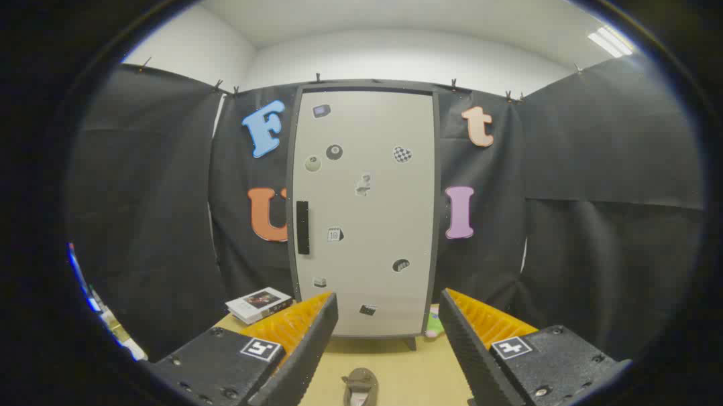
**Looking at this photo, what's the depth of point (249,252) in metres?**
0.978 m

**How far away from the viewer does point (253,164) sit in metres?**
1.010 m

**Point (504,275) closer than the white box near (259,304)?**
No

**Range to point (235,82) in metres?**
1.040 m

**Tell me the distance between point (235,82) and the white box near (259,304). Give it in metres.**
1.506 m

